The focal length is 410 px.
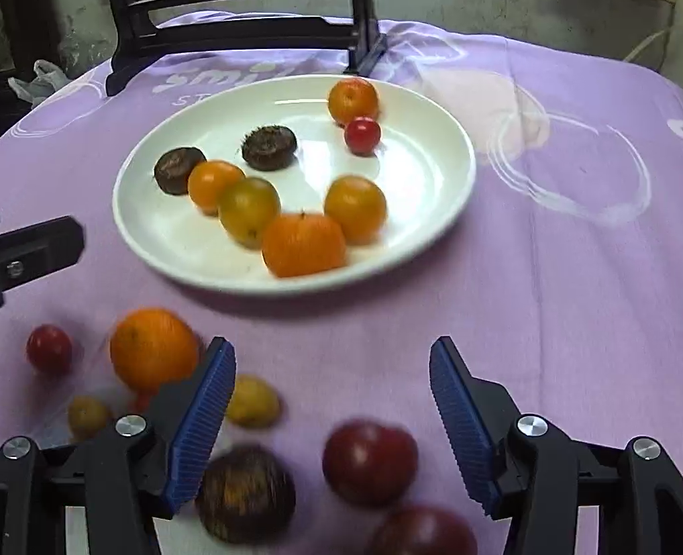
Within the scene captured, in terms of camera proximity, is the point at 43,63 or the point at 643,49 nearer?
the point at 643,49

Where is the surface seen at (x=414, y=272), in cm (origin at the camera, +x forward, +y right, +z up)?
(24.1, 4.3, 0.3)

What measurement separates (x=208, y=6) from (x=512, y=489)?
1.329 m

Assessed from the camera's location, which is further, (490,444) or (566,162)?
(566,162)

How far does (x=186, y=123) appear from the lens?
1.074 feet

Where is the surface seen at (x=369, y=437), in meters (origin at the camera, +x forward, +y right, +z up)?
(0.149, 0.011, -0.061)

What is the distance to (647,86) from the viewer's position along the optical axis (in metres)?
0.373

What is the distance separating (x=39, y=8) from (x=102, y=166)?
1407mm

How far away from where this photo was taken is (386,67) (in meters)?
0.429

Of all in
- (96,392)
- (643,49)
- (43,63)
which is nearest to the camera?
(96,392)

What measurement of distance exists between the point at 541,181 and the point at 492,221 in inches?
2.42

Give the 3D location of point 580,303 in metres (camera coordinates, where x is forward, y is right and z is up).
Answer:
(0.214, 0.139, -0.018)

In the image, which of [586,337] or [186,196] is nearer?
[586,337]

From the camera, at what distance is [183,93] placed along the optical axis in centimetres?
40.7

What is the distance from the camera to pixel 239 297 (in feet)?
0.772

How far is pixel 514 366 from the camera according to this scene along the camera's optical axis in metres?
0.197

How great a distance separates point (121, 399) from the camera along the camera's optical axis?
194 millimetres

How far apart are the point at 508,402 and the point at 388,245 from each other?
163 millimetres

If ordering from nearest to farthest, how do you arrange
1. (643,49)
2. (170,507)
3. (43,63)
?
(170,507)
(643,49)
(43,63)

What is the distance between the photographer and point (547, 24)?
31.39 inches

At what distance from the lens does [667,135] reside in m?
0.306

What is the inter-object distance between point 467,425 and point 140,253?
0.637ft

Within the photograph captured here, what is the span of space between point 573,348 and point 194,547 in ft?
0.694
